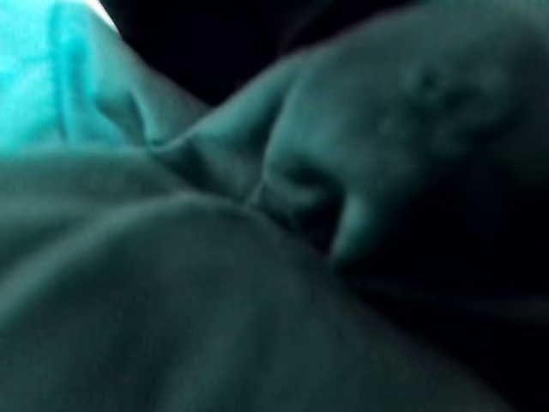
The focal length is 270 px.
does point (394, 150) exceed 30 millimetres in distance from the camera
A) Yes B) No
A
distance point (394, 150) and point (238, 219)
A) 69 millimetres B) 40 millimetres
B
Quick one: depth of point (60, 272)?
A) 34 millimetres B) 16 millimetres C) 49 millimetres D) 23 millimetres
C
